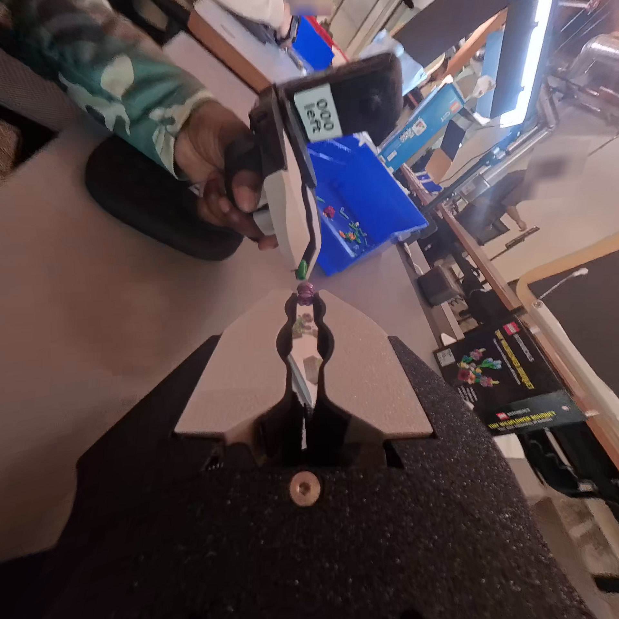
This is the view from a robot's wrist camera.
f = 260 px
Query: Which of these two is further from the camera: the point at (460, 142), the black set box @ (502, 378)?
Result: point at (460, 142)
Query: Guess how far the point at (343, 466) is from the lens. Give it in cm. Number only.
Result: 20.1
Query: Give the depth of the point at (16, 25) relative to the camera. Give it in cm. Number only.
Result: 17.5
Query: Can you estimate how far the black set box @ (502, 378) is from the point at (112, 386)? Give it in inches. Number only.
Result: 17.6
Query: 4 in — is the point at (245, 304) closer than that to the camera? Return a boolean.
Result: false
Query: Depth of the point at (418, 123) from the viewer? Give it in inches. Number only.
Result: 28.4
